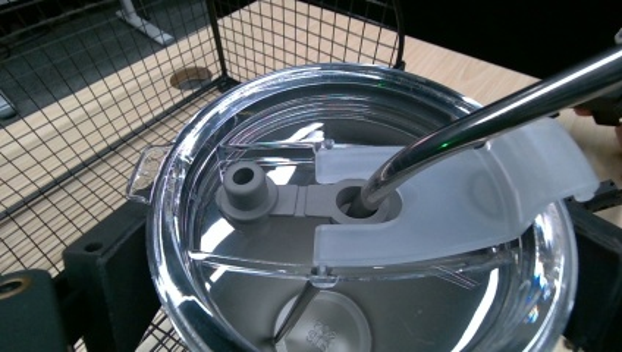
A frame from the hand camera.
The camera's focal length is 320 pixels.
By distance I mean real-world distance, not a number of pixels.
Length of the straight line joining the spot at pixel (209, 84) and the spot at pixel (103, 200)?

6.4 in

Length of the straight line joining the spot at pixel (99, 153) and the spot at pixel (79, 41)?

71.1 in

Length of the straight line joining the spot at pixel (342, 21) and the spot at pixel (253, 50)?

6.1 in

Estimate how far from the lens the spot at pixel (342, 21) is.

19.0 in

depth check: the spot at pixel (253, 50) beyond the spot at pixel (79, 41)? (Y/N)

N

